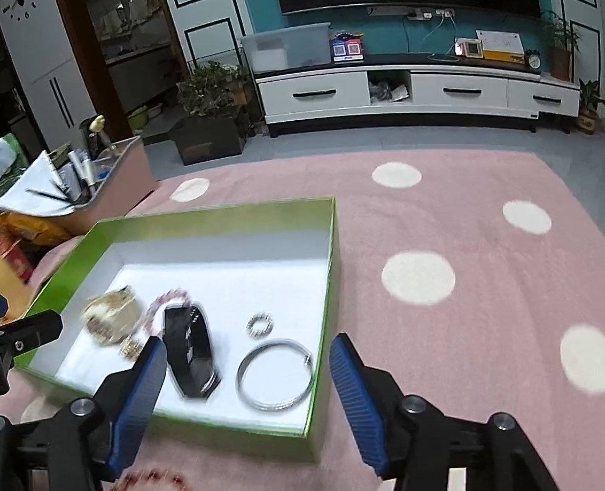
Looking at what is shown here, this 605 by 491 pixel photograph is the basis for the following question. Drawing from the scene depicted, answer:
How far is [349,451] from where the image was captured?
0.186 m

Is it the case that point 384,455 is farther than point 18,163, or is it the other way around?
point 18,163

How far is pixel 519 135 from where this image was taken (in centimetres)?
153.7

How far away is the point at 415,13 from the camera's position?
1508 millimetres

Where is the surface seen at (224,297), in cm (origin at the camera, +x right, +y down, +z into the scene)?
(-7.6, 5.0, 31.1)

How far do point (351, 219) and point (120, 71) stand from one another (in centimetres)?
316.1

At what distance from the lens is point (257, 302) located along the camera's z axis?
30.0 centimetres

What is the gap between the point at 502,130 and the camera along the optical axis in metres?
1.608

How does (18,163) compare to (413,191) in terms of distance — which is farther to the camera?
(18,163)

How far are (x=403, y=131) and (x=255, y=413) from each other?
1748 mm

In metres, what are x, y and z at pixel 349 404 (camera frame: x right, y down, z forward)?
(0.016, 0.050, 0.096)

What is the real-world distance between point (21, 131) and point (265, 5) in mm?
3352

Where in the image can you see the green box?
(317, 285)

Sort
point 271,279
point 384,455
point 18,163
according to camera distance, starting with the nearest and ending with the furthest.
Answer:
point 384,455 < point 271,279 < point 18,163

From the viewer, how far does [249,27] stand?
1.681 metres

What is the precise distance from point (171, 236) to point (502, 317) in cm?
33.8

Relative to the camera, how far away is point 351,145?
1.623 meters

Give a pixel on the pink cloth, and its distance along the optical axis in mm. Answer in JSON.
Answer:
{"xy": [469, 338], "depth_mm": 238}

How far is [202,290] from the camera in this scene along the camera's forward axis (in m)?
0.323
